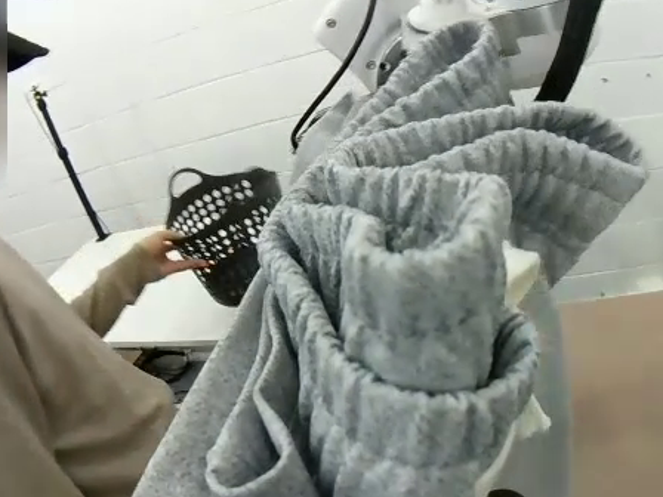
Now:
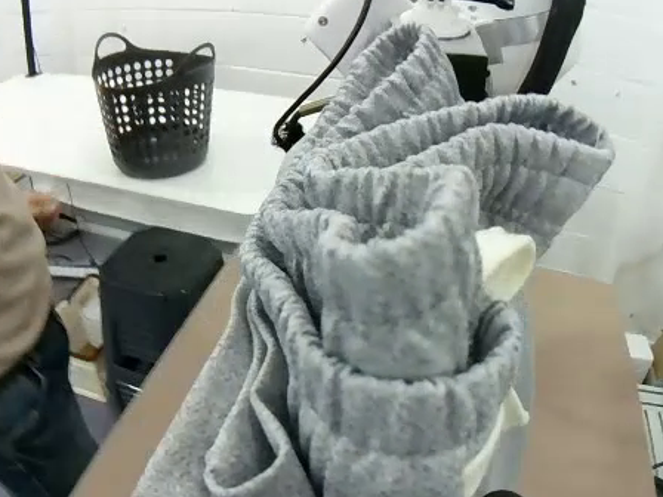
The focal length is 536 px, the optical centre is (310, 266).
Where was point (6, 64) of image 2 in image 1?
[74, 233]
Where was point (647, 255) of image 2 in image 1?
out of view
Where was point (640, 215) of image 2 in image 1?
out of view
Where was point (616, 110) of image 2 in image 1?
[652, 90]
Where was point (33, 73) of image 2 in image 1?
[102, 235]
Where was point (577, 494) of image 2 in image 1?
out of view
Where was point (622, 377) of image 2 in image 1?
out of view
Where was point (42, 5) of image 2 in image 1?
[84, 165]
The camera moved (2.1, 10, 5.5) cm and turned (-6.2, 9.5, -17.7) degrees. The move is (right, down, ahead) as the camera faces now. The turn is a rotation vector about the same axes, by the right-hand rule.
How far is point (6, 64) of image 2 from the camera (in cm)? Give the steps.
In image 1: (74, 233)
Lens distortion: too large to triangulate
Estimated depth ~ 191.8 cm
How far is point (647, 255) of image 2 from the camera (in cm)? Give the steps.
In image 1: out of view, so can't triangulate
Estimated depth ~ 157.3 cm
